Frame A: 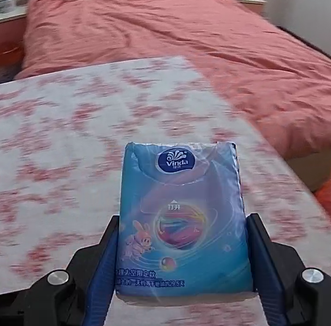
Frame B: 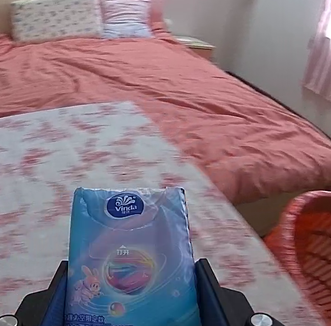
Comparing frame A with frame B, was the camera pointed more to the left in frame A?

yes

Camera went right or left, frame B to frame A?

left

